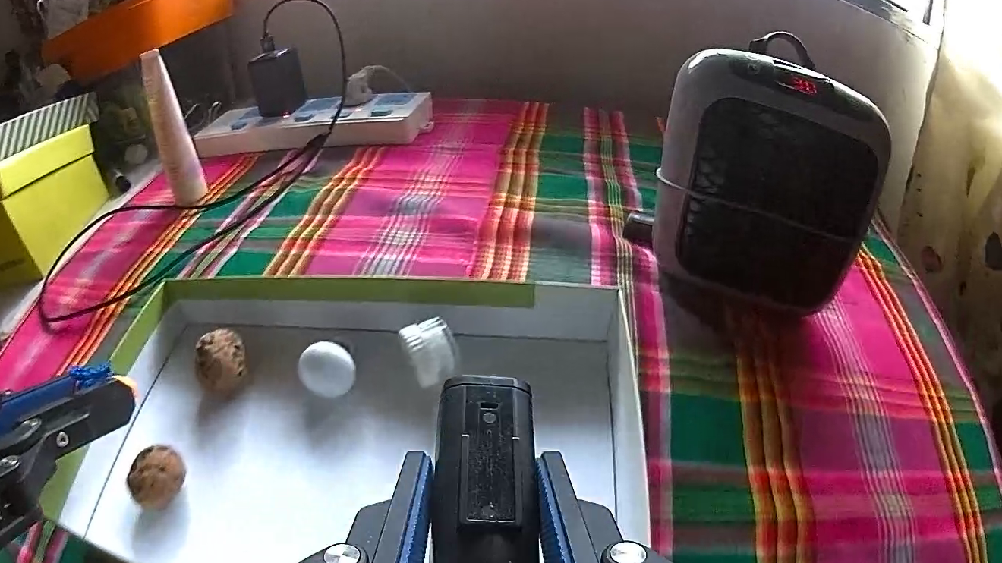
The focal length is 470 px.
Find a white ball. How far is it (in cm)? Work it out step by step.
Location: (327, 365)
Opposite edges: (326, 341), (326, 397)
Span in the image = 397 − 341 = 56 px
Physical span ≈ 2.4 cm
Distance = focal length × physical span ÷ span in the image = 470 × 2.4 ÷ 56 = 20.1 cm
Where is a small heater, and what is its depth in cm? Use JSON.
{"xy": [774, 156], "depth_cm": 16.6}
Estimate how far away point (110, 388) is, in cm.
13.1
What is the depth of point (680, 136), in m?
0.190
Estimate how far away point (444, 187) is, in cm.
32.2
